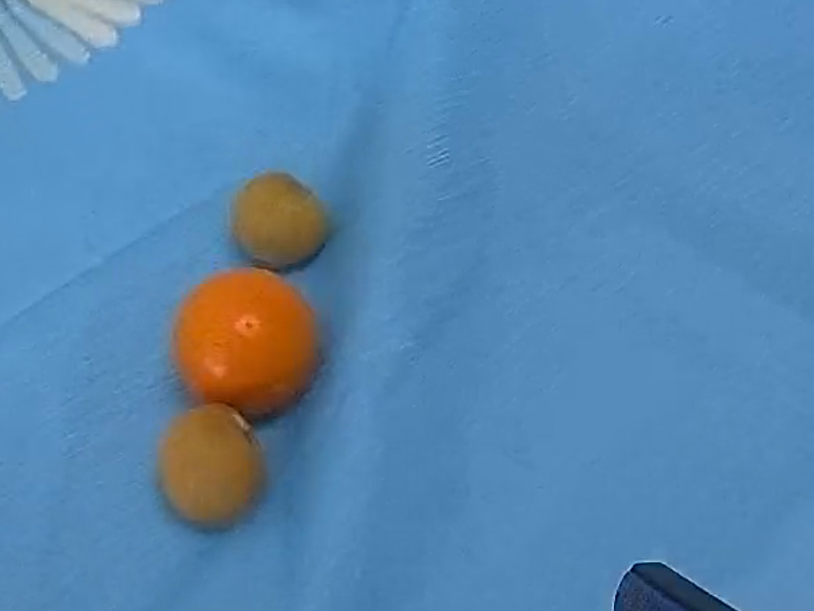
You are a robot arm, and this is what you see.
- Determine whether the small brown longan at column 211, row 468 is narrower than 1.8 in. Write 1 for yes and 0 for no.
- 1
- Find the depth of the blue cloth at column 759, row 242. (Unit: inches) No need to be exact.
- 10 in
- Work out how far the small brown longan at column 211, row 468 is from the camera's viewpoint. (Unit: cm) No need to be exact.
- 23 cm
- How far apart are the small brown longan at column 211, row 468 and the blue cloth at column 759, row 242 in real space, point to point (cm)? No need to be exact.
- 15 cm
